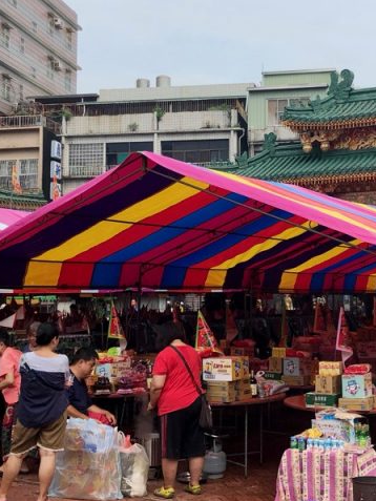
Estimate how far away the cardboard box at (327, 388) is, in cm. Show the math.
Endpoints: (329, 373), (329, 404)
Actual size ≈ 33.9 cm
Size in the image = 404 - 373 = 31 px
Focal length ≈ 760 px
Distance = focal length × actual size / size in the image = 760 × 33.9 / 31 = 831.1 cm
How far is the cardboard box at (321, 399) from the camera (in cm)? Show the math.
Endpoints: (304, 399), (338, 399)
Actual size ≈ 36.8 cm
Size in the image = 338 - 304 = 34 px
Distance = focal length × actual size / size in the image = 760 × 36.8 / 34 = 822.6 cm
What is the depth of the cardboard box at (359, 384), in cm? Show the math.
Endpoints: (341, 386), (373, 386)
Actual size ≈ 34.4 cm
Size in the image = 373 - 341 = 32 px
Distance = focal length × actual size / size in the image = 760 × 34.4 / 32 = 817.0 cm
